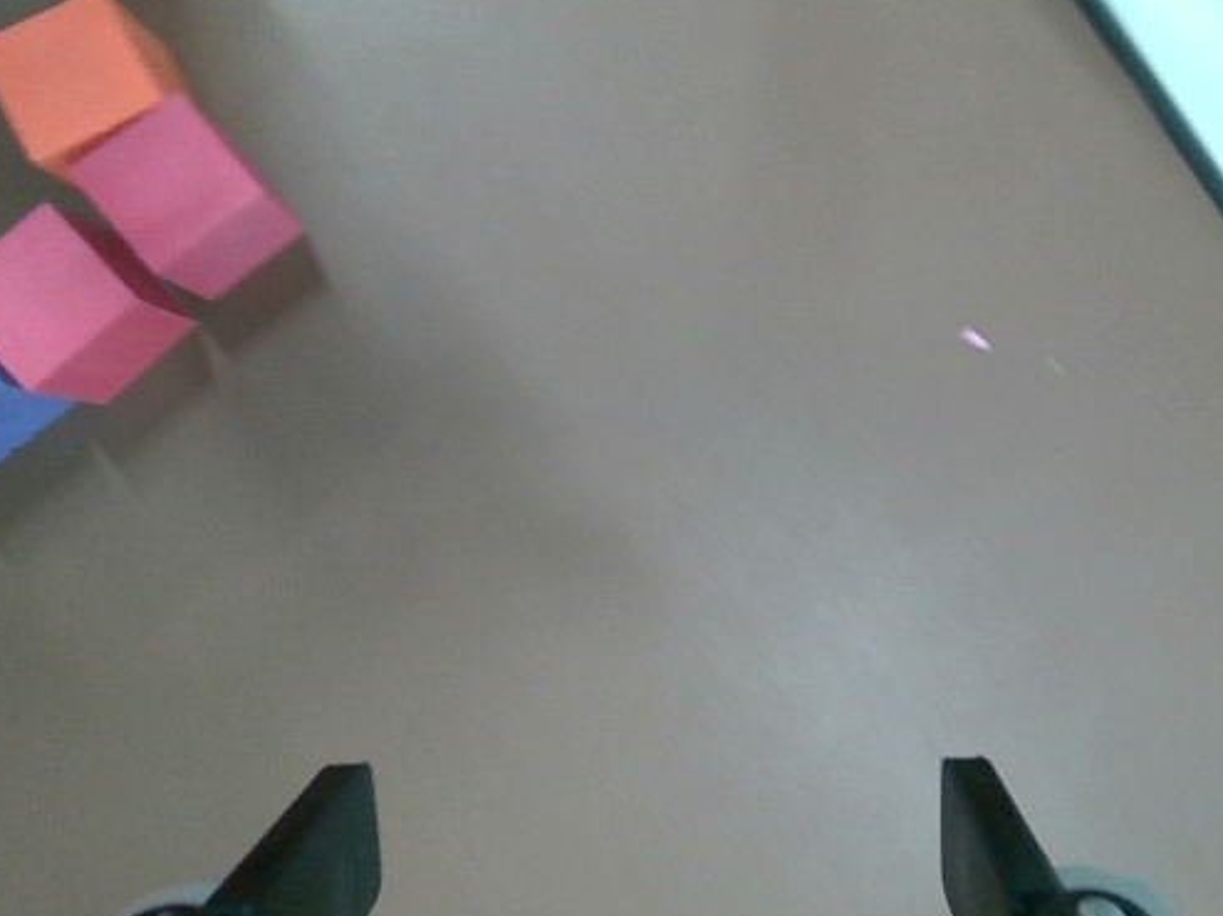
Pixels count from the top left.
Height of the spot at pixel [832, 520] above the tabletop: 0mm
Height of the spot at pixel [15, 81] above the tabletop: 61mm
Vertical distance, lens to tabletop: 488mm
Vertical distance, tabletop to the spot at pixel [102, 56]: 62mm
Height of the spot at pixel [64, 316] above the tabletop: 58mm
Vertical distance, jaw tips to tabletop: 319mm
